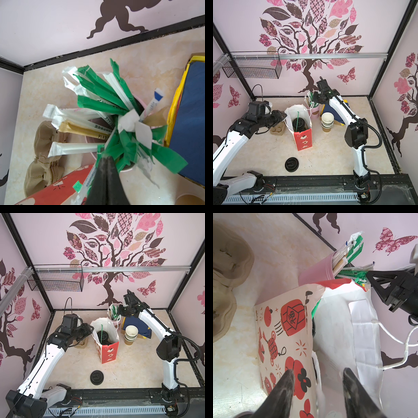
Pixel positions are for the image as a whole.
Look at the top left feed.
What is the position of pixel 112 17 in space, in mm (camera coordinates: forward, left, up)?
(310, -28, 222)

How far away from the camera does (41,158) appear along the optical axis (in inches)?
14.11

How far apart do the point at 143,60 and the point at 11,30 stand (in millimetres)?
436

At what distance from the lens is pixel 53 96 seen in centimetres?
46.6

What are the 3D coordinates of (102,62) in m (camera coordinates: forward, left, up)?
(0.374, 0.001, 0.123)

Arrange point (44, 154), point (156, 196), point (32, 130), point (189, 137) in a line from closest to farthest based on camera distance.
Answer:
point (189, 137) < point (156, 196) < point (44, 154) < point (32, 130)

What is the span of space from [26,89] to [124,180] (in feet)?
1.827

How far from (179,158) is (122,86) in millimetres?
86

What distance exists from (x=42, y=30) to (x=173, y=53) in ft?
1.313

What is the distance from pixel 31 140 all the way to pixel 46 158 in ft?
0.621

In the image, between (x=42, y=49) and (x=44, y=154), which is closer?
(x=44, y=154)

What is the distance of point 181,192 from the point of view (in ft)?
0.789

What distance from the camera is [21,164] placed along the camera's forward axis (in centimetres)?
50.4

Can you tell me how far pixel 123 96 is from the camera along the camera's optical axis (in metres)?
0.155

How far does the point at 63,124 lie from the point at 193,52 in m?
0.314

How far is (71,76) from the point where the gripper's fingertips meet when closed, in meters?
0.090

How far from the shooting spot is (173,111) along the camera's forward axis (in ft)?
0.768

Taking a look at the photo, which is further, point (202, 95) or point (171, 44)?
point (171, 44)

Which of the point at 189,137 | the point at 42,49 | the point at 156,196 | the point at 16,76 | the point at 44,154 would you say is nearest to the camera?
the point at 189,137

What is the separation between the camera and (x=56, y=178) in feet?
1.147

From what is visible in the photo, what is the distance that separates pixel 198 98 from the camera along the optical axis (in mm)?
211

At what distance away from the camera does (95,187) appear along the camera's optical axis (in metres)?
0.067

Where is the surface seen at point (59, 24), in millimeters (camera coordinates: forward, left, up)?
(347, 131, 224)

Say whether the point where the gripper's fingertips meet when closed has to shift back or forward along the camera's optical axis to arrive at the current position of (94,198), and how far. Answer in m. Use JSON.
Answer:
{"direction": "back", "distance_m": 0.036}

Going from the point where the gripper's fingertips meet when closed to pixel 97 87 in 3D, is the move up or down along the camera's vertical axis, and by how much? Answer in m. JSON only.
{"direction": "up", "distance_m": 0.063}

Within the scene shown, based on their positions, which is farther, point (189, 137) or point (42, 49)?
point (42, 49)

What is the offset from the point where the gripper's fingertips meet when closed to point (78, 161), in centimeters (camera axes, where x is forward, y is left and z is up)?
(27.4, 7.6, -12.6)
